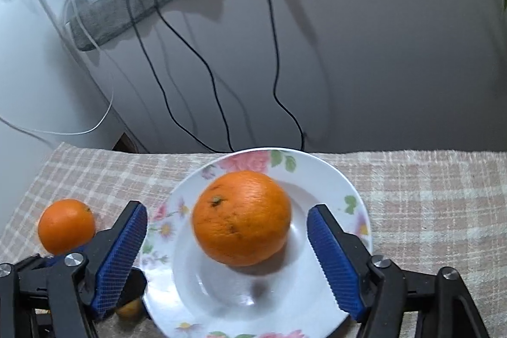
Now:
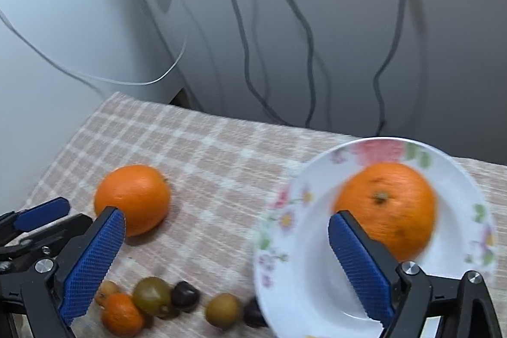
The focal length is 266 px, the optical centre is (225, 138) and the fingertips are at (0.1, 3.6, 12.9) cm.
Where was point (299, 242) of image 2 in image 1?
[178, 245]
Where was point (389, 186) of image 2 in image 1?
[224, 190]
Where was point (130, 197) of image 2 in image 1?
[62, 224]
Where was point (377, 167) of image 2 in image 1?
[225, 176]
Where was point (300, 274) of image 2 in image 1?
[179, 271]
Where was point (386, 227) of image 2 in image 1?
[220, 225]
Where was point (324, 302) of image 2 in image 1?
[200, 294]
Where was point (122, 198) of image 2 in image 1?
[56, 225]
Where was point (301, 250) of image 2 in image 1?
[180, 252]
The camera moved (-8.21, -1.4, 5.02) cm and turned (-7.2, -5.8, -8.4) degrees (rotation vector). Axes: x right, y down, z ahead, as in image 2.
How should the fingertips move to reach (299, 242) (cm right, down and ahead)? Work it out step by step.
Same point in image 1: (178, 245)
Lens distortion: too large to triangulate
Depth ≈ 17.5 cm
Right of the camera ≈ 5.3 cm
Down from the camera ≈ 7.4 cm
Offset = (right, down, depth) - fingertips = (5.3, 7.4, 17.5) - (0.1, 3.6, 12.9) = (5.2, 3.8, 4.6) cm
Would the fingertips close on that exact spot? no
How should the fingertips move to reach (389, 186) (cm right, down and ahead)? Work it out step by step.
Same point in image 1: (224, 190)
Lens distortion: too large to triangulate
Depth ≈ 13.2 cm
Right of the camera ≈ 9.6 cm
Down from the camera ≈ 2.8 cm
Offset = (right, down, depth) - fingertips = (9.6, 2.8, 13.2) - (0.1, 3.6, 12.9) = (9.5, -0.8, 0.3) cm
Would the fingertips close on that exact spot? no
